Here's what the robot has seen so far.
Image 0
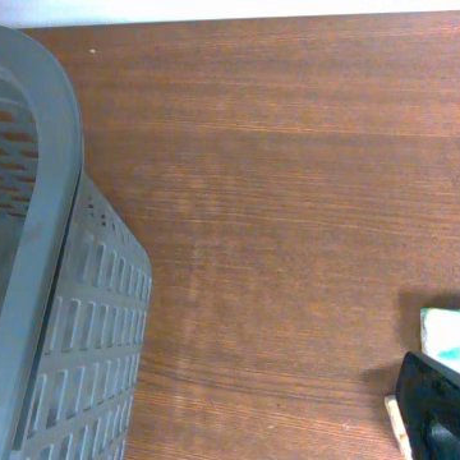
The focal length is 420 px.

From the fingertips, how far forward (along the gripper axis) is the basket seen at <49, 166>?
82 millimetres
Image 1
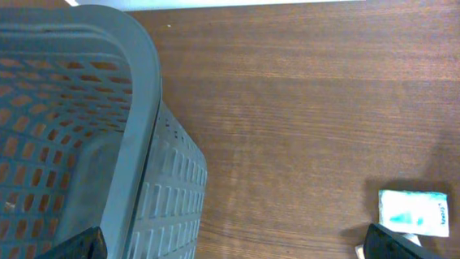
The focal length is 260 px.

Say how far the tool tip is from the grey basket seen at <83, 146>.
430 millimetres
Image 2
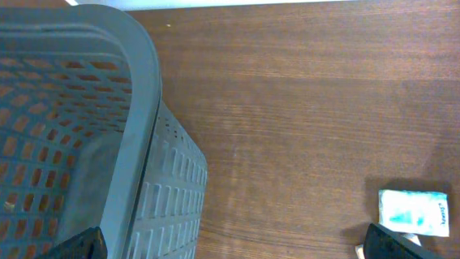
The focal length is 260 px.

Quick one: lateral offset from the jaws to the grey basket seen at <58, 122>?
259 millimetres to the left
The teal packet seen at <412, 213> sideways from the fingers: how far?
227 millimetres to the right
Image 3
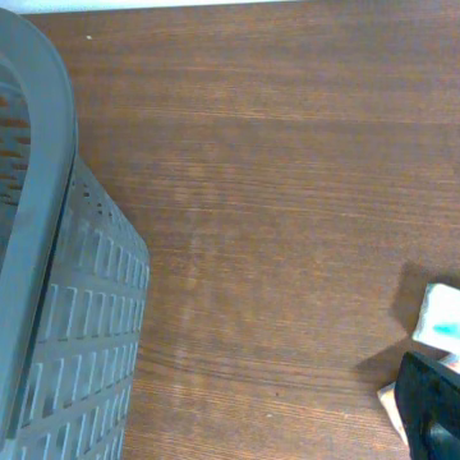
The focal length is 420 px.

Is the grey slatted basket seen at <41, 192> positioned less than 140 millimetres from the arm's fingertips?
yes
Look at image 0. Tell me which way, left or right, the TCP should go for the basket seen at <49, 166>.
left
